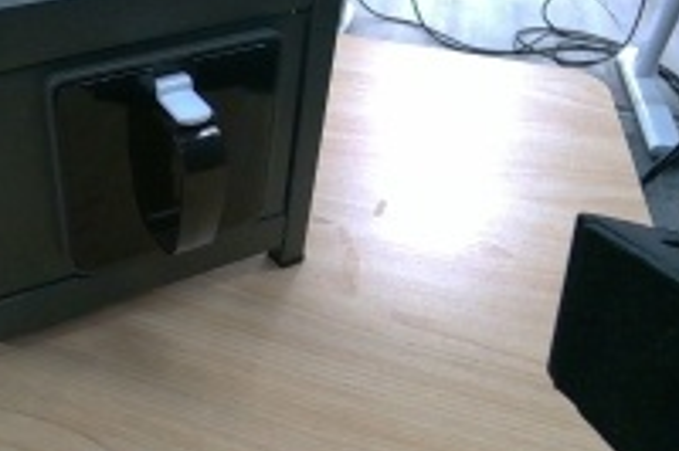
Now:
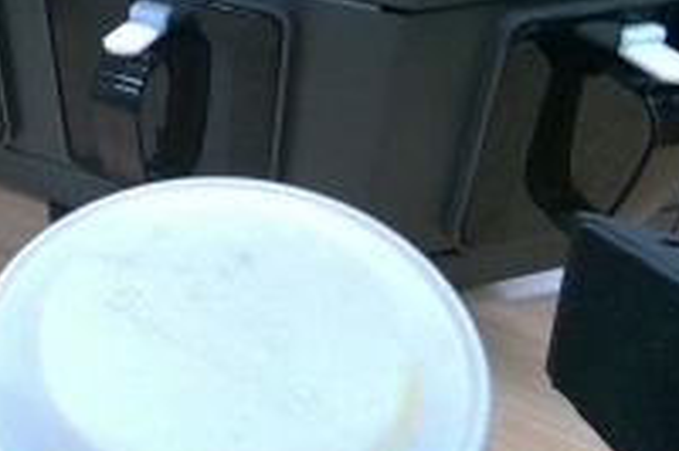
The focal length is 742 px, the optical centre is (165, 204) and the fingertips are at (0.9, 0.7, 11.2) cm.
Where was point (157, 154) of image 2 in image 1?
out of view
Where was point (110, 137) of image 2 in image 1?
out of view
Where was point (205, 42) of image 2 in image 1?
out of view
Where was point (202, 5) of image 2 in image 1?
out of view
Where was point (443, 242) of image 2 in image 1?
[66, 268]
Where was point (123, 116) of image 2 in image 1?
out of view
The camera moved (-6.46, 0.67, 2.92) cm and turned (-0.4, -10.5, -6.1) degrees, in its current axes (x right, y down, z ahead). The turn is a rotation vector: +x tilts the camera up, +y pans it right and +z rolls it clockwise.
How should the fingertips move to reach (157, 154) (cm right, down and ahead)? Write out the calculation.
Match in image 1: out of view, so can't triangulate
Depth: about 19.8 cm
Right of the camera = (x - centre x) * depth / focal length = (157 - 165) * 19.8 / 742 = -0.2 cm
Down from the camera = (y - centre y) * depth / focal length = (154 - 204) * 19.8 / 742 = -1.3 cm
Offset = (right, down, depth) - fingertips = (-0.2, -1.3, 19.8) - (0.9, 0.7, 11.2) = (-1.1, -2.0, 8.6) cm
Would the fingertips close on that exact spot? no
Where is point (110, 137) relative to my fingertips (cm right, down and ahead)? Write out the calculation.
Match in image 1: out of view, so can't triangulate
Depth: about 18.4 cm
Right of the camera = (x - centre x) * depth / focal length = (110 - 165) * 18.4 / 742 = -1.4 cm
Down from the camera = (y - centre y) * depth / focal length = (137 - 204) * 18.4 / 742 = -1.7 cm
Offset = (right, down, depth) - fingertips = (-1.4, -1.7, 18.4) - (0.9, 0.7, 11.2) = (-2.3, -2.4, 7.2) cm
Would the fingertips close on that exact spot? no
